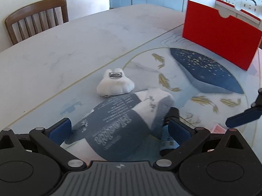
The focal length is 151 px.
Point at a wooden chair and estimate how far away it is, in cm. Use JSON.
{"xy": [38, 17], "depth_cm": 86.9}
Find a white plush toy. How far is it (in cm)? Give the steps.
Position in the image: (114, 83)
Endpoints: (98, 84), (130, 79)
Size in the image = √((130 − 98)² + (84 − 79)²) = 32 px
Actual size ≈ 4.8 cm
Distance = focal length × actual size / size in the image = 151 × 4.8 / 32 = 22.6 cm
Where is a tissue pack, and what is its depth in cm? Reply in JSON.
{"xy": [118, 120], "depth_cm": 11.5}
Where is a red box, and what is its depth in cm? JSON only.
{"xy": [222, 37], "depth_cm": 28.7}
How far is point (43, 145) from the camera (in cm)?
7.1
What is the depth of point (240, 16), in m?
0.391
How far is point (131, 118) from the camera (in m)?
0.116
